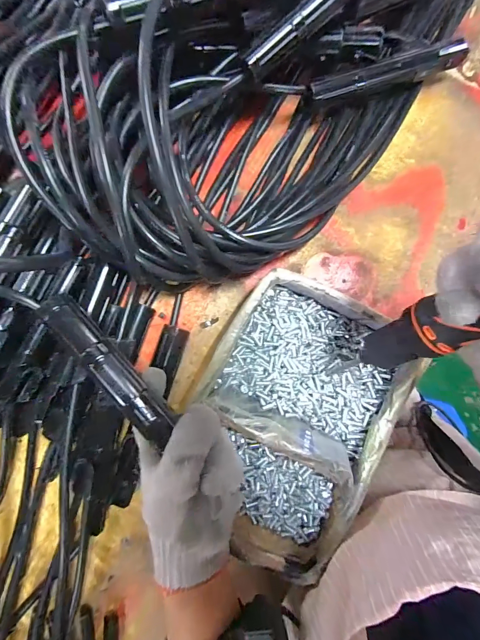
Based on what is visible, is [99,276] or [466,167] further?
[466,167]

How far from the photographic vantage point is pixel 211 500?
0.841 feet

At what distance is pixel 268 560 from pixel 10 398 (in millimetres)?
286

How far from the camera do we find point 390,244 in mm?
388

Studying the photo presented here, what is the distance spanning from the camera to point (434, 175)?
1.297ft

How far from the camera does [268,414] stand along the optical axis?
0.33 metres

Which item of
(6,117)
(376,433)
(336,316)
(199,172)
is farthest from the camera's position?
(199,172)

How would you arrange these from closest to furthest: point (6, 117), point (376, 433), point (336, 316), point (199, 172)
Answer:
point (6, 117) < point (376, 433) < point (336, 316) < point (199, 172)

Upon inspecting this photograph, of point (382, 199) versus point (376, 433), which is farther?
point (382, 199)

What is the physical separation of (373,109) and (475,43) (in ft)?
0.56

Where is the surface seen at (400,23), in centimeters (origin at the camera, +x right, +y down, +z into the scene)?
(19.4, -35.7, 39.2)

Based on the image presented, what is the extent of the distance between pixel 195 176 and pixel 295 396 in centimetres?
27.7

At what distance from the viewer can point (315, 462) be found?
0.993 ft

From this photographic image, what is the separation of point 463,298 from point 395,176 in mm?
276

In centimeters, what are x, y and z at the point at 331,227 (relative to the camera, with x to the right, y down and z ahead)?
(10.7, -10.9, 38.4)

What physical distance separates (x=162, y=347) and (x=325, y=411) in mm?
184

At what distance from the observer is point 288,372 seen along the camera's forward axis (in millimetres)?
339

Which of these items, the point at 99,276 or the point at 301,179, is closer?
the point at 99,276

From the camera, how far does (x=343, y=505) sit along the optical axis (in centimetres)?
30.5

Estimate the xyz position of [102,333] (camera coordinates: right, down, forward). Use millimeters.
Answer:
(-141, 14, 334)

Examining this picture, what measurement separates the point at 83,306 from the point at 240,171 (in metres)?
0.23

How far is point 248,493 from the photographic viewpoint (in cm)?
32.6

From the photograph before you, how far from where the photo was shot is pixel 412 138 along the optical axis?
0.40 metres
